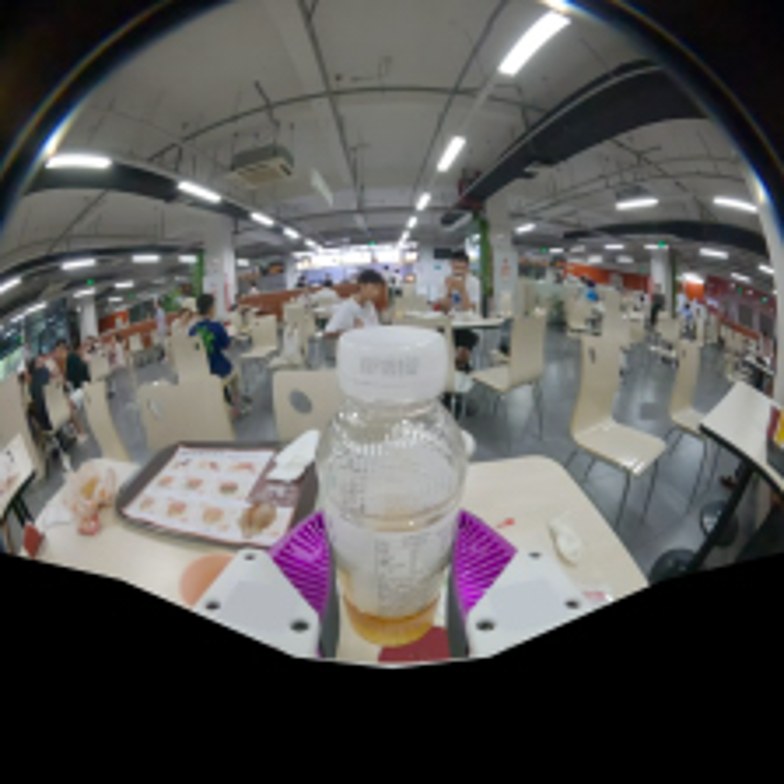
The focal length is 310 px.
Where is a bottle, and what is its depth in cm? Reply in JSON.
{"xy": [390, 467], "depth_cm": 8.9}
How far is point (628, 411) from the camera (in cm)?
228.1
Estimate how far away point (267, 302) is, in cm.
645.9
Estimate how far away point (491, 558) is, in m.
0.10
